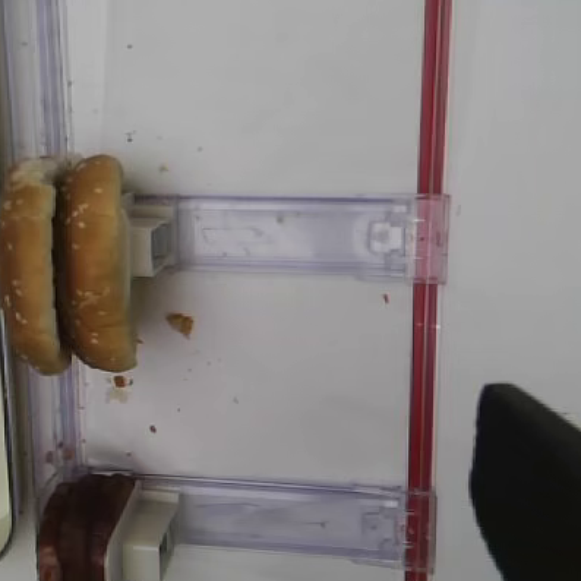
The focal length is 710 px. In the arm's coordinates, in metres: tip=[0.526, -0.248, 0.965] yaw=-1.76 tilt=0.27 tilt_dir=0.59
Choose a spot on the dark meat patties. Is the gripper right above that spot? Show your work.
Dark meat patties: pixel (85, 548)
Spot straight below the gripper: (313, 233)
Gap right in the picture ≈ -0.085 m
Gap up in the picture ≈ -0.124 m
Picture right, in the arm's axes = (cos(yaw), sin(yaw)) = (cos(-1.76), sin(-1.76)) = (-0.188, -0.982)
Picture up, in the arm's axes = (-sin(yaw), cos(yaw)) = (0.982, -0.188)
Move = gap right × picture right + gap up × picture up = -0.085 × (-0.188, -0.982) + (-0.124) × (0.982, -0.188) = (-0.106, 0.107) m
Goal = tip + move = (0.526, -0.248) + (-0.106, 0.107) = (0.420, -0.141) m
Distance to move = √((-0.106)² + 0.107²) = 0.151 m
Lined up (within 0.02 m)? 0.151 ≥ 0.02, so no
